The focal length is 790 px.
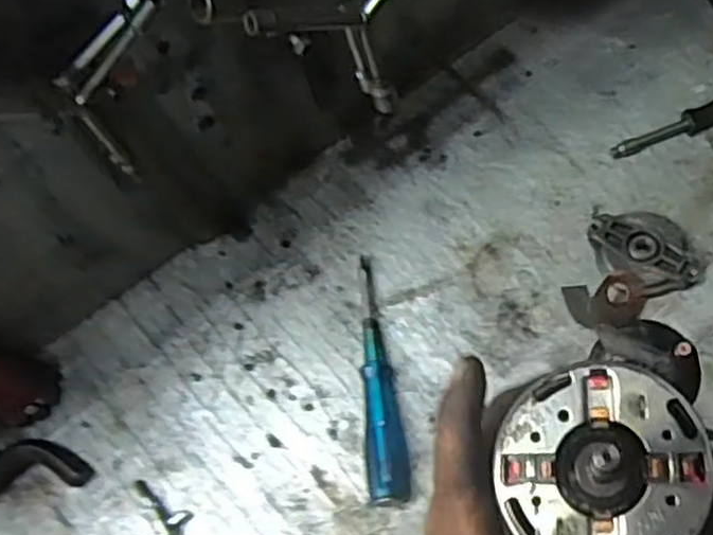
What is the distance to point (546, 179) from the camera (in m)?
0.663

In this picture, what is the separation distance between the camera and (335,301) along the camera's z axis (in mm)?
647

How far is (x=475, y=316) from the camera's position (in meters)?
0.621

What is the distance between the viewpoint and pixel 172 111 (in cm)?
58.5

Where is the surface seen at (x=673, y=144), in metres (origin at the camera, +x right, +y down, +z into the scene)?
(0.275, -0.108, 0.651)

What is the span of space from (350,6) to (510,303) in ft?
0.837

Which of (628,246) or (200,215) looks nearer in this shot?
(628,246)

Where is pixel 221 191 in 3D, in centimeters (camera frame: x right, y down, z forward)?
(-10.3, -6.1, 67.8)

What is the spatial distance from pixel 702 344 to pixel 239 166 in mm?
394

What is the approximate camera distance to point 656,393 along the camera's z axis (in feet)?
0.863

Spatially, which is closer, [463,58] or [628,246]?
[628,246]

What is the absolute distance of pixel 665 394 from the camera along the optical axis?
0.860ft

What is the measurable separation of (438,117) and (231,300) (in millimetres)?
238

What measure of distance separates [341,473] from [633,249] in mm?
280

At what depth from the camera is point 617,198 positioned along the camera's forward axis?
63.8cm

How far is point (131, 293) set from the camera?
0.691 metres

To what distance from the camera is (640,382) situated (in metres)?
0.266

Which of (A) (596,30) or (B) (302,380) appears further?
(A) (596,30)

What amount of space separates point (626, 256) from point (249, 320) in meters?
0.304

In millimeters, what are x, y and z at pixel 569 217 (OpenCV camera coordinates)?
(179, -42, 640)

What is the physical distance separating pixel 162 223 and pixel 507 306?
276 millimetres
